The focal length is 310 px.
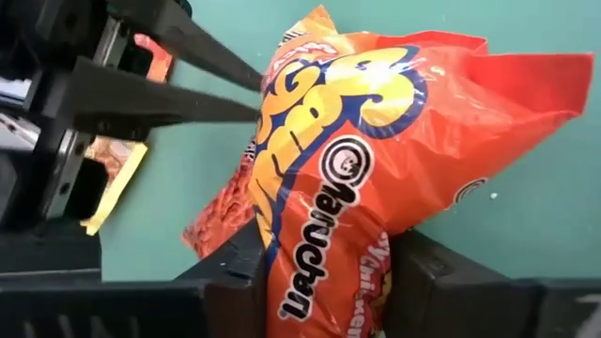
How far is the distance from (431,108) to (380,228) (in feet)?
0.092

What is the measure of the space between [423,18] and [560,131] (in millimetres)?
70

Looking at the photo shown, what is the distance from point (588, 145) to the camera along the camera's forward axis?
3.40 inches

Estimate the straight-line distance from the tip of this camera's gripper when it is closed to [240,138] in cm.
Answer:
10.9

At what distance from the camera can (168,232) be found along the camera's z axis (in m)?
0.241

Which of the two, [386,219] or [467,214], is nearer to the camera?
[386,219]

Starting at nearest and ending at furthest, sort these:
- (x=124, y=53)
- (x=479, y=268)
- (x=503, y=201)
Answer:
(x=479, y=268) < (x=503, y=201) < (x=124, y=53)

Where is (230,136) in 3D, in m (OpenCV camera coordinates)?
(-0.046, -0.022, 0.208)

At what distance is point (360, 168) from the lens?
67mm

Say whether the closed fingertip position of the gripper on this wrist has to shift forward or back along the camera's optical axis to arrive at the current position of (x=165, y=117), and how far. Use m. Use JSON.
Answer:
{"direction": "forward", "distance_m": 0.031}

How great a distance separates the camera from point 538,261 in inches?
3.49

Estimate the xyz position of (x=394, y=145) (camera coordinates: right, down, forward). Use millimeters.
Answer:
(21, -5, 65)

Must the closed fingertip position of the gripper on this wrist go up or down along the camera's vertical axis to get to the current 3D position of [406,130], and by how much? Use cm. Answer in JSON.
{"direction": "up", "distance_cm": 2.7}

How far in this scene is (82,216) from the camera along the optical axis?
6.00 inches

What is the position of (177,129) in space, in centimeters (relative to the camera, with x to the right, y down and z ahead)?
(-10.6, -3.5, 26.6)

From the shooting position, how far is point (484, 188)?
0.102 m

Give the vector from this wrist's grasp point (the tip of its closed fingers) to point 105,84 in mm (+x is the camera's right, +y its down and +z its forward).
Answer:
(-87, -52, 11)

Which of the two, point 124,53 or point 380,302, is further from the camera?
point 124,53

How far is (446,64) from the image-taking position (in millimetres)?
69

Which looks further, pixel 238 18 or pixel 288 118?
pixel 238 18

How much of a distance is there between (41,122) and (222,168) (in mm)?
101

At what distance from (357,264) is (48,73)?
0.444 feet

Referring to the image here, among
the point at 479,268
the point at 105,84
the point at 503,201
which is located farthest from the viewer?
the point at 105,84

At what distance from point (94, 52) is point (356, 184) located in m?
0.132

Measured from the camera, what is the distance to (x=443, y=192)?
0.217ft

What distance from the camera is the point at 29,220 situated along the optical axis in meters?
0.124
